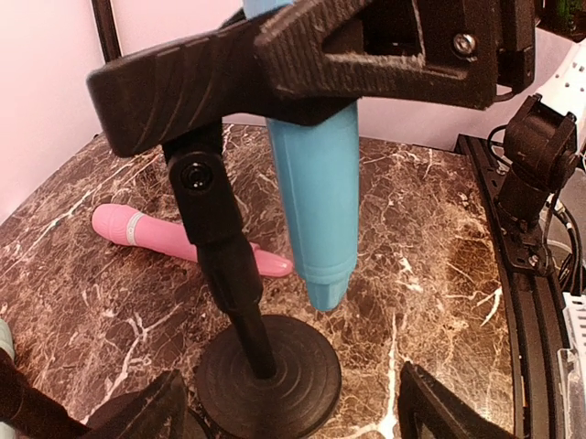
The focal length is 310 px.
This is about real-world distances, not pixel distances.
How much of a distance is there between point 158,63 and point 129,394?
237 millimetres

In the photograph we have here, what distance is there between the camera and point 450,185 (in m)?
0.391

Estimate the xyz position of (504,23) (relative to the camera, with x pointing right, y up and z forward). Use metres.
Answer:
(0.069, 0.062, 0.068)

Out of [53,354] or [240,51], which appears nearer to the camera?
[240,51]

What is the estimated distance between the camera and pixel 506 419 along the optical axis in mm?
173

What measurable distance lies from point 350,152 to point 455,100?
0.041 meters

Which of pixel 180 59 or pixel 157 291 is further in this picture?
pixel 157 291

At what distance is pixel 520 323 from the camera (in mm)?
234

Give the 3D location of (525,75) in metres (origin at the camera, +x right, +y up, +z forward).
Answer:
(0.086, 0.052, 0.082)

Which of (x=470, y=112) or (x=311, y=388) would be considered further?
(x=470, y=112)

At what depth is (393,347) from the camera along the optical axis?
0.236 m

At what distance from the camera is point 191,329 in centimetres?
25.7

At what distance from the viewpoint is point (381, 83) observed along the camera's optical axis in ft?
0.245

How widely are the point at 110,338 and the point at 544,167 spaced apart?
455 mm

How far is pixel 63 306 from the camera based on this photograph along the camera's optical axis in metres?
0.268

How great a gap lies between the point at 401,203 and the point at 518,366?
0.231 meters

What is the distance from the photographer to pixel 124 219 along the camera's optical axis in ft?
1.005

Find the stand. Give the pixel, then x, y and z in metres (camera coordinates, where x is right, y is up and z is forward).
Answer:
(230, 265), at (-0.021, -0.017, 0.115)
